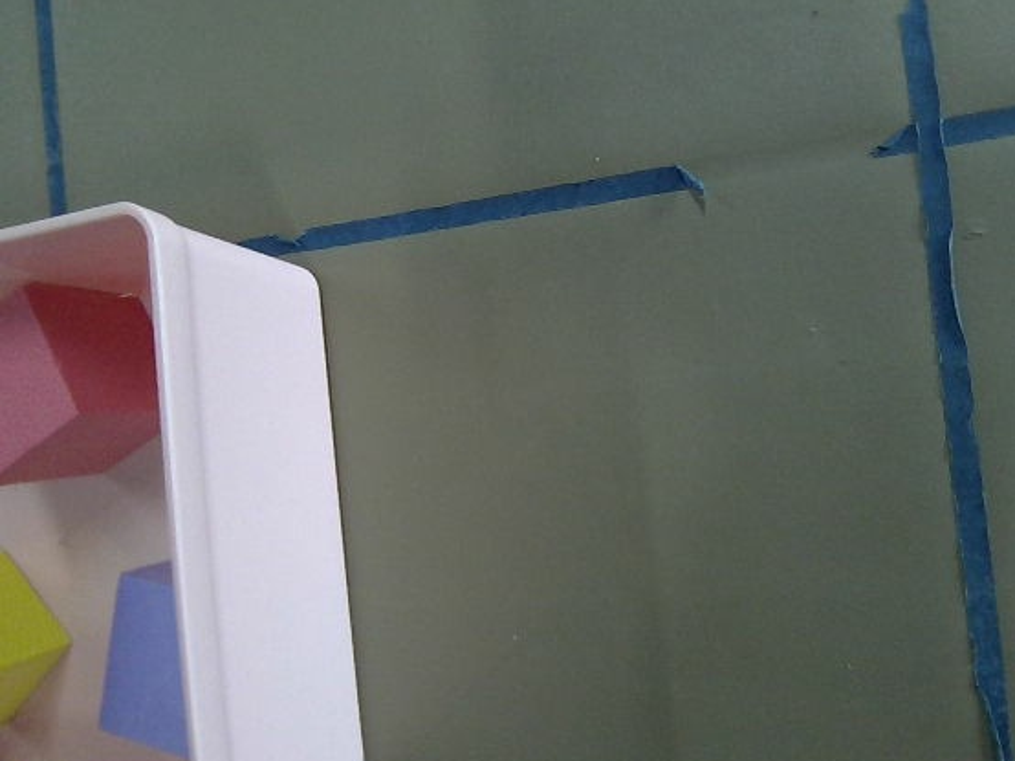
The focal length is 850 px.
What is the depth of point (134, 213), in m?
0.272
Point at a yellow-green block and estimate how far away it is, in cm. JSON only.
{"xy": [33, 640], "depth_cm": 39.3}
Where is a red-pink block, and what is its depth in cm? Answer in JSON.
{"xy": [79, 395], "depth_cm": 33.2}
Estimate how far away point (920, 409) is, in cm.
30.2
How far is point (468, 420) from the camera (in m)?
0.352
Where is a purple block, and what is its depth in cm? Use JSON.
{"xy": [143, 710], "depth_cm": 31.7}
